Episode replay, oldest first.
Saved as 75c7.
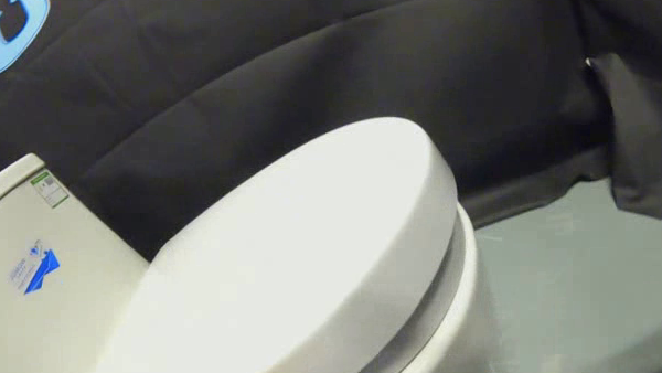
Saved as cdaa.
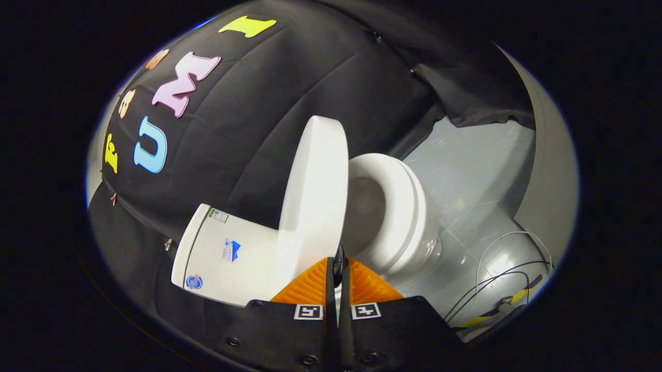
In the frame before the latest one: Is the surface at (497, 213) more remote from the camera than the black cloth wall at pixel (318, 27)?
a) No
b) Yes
b
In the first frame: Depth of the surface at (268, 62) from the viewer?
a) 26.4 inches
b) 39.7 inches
a
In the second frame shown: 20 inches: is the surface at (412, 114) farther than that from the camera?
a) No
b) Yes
b
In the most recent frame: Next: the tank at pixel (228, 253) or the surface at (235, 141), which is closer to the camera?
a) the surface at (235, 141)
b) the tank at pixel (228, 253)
b
